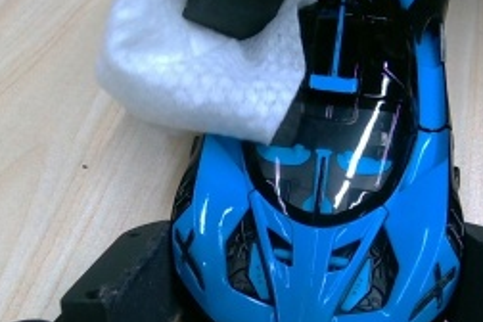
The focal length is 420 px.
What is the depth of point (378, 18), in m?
0.097
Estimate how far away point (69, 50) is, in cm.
15.4
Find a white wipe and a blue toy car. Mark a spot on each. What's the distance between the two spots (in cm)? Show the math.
White wipe: pixel (196, 81), depth ≈ 9.2 cm
Blue toy car: pixel (319, 223), depth ≈ 8.5 cm
Gap in the image plane ≈ 4.1 cm
Depth gap = 9.2 - 8.5 = 0.7 cm
Distance = √(gap in the image plane² + depth gap²) = √(4.1² + 0.7²) = 4.2 cm
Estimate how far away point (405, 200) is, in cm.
8.6
